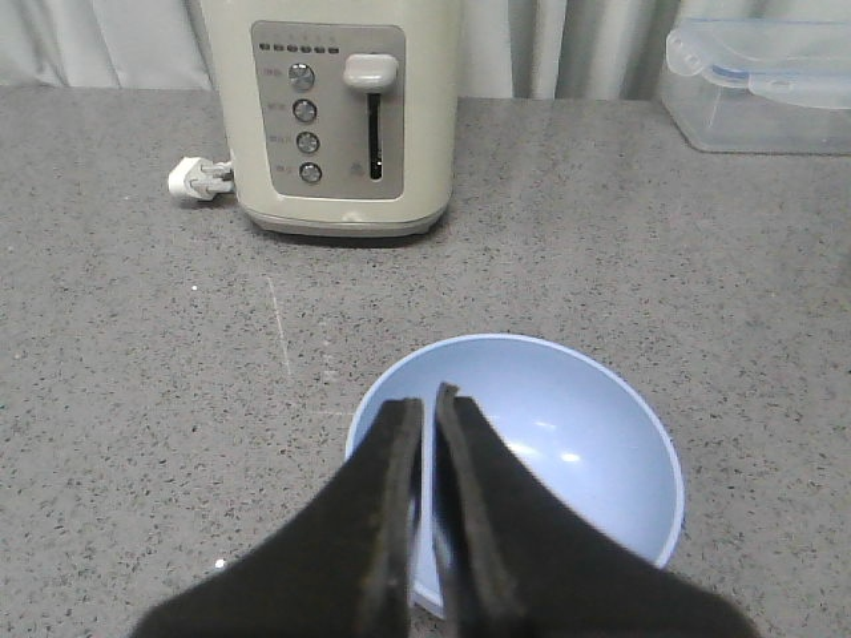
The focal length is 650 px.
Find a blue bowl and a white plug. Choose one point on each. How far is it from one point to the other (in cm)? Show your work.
Blue bowl: at (577, 425), depth: about 31.2 cm
White plug: at (196, 178), depth: about 47.2 cm
Difference in the image plane: about 27.9 cm
Depth difference = 47.2 - 31.2 = 16.0 cm
Straight-line distance = sqrt(difference in the image plane^2 + depth difference^2) = sqrt(27.9^2 + 16.0^2) = 32.2 cm
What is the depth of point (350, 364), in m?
0.371
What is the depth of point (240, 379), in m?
0.361
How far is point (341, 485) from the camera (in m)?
0.083
